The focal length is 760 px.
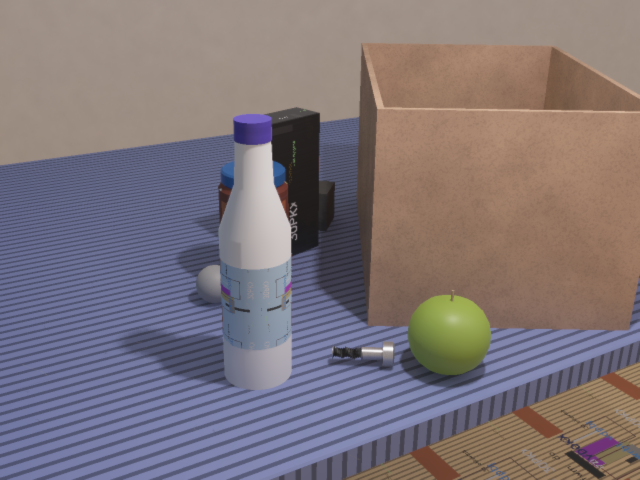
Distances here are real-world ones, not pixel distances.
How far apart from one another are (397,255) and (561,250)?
0.156 meters

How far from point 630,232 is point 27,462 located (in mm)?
560

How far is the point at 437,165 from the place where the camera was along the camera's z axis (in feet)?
2.283

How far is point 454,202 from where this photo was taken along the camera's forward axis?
0.710 meters

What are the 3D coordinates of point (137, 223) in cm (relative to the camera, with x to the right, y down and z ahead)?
(-24.1, -2.2, 100.6)

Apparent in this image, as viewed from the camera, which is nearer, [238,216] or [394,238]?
[238,216]

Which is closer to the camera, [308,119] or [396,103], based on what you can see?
[308,119]

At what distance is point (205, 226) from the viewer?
999 millimetres

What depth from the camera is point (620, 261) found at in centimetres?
73.1

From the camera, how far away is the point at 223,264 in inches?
24.60

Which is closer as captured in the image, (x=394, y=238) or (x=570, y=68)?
(x=394, y=238)

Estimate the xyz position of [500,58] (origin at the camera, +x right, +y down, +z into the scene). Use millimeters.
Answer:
(243, -244, 1025)

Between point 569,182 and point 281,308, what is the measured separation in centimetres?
29.1

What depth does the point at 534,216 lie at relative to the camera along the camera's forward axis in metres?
0.714

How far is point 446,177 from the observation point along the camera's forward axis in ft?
2.297

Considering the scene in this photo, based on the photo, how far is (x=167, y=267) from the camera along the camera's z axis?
882 mm
